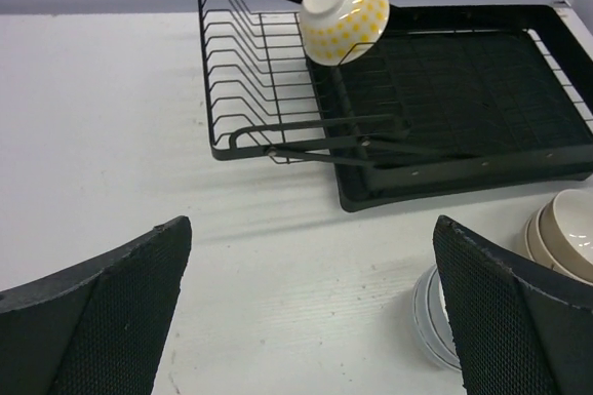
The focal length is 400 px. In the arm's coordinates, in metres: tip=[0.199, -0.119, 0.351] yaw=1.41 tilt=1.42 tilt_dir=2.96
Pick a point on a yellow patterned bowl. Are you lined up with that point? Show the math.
Yellow patterned bowl: at (345, 7)
Where the gripper would land if lowered straight down: (276, 374)
Offset right in the picture ≈ 0.045 m
Offset up in the picture ≈ 0.346 m
Picture right, in the arm's axes = (cos(yaw), sin(yaw)) = (cos(1.41), sin(1.41)) = (0.160, 0.987)
Picture up, in the arm's axes = (-sin(yaw), cos(yaw)) = (-0.987, 0.160)
Move = offset right × picture right + offset up × picture up = 0.045 × (0.160, 0.987) + 0.346 × (-0.987, 0.160) = (-0.334, 0.100) m
Target = tip + move = (0.199, -0.119) + (-0.334, 0.100) = (-0.135, -0.019) m
Distance to move = √((-0.334)² + 0.100²) = 0.349 m
Lined up (within 0.02 m)? 0.349 ≥ 0.02, so no
